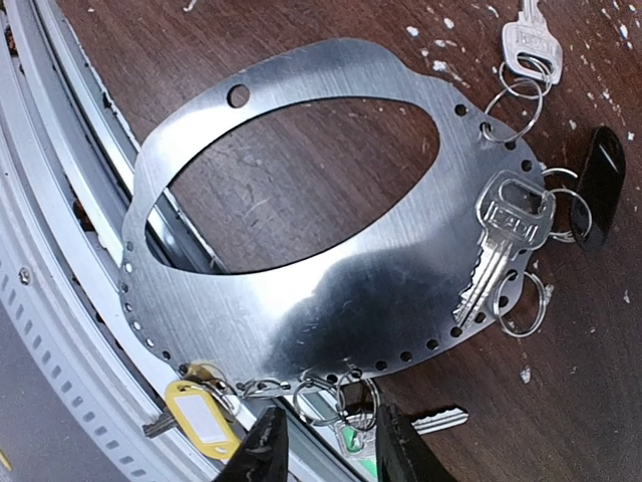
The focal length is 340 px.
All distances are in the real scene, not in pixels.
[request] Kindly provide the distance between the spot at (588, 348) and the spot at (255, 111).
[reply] 156 millimeters
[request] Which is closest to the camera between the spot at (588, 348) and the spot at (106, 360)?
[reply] The spot at (588, 348)
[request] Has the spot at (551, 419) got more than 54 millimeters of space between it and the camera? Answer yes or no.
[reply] Yes
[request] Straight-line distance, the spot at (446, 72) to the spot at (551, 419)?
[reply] 145 millimeters
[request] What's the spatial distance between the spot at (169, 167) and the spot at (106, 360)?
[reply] 106 millimeters
